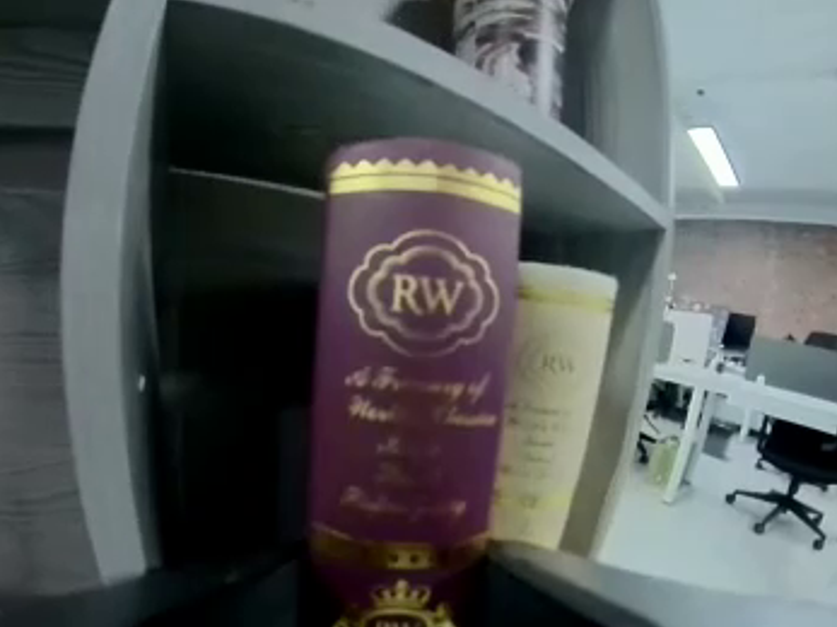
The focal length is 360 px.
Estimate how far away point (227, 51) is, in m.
0.070
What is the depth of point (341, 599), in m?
0.082
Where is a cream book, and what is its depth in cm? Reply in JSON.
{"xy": [560, 305], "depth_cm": 12.1}
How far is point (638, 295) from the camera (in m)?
0.193
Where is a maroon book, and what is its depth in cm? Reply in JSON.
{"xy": [423, 232], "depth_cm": 7.2}
